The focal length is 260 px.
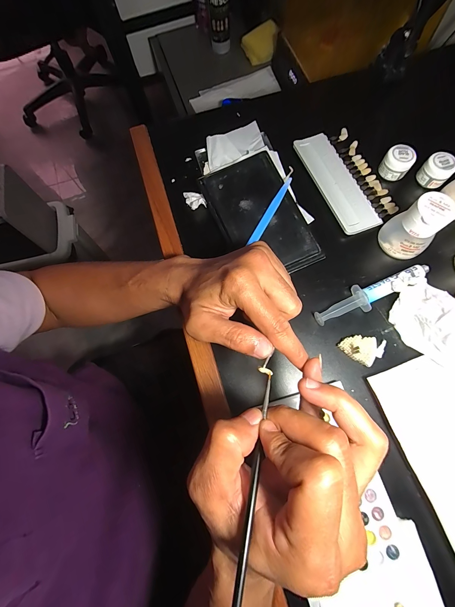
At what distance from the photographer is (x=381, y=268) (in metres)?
0.31

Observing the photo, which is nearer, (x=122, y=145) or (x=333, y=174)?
(x=333, y=174)

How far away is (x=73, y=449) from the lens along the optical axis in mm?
281

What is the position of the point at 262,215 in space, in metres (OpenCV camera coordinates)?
(0.041, -0.102, 0.306)

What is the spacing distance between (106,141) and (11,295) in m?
1.52

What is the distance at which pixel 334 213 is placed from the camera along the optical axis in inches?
12.73

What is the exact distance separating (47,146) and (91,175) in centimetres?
35.1

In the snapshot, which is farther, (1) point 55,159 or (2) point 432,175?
(1) point 55,159

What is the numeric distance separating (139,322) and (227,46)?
3.162ft

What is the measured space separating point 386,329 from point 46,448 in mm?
354

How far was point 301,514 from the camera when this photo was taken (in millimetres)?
116

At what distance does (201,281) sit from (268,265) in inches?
2.23

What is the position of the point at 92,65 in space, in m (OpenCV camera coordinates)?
(-0.775, -1.364, 1.518)

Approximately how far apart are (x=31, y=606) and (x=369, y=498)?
0.26 meters

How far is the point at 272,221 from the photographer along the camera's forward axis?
11.99 inches

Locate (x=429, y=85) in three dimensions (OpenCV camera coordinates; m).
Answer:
(0.287, -0.309, 0.375)

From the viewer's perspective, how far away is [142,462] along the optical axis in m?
0.37

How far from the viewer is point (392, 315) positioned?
0.928 feet

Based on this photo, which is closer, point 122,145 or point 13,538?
point 13,538

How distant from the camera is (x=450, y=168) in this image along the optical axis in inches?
12.20

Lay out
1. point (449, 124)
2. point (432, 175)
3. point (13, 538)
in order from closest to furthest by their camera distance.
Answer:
point (13, 538) < point (432, 175) < point (449, 124)

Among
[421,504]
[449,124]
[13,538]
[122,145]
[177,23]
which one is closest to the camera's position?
[13,538]

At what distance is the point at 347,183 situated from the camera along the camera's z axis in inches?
13.16
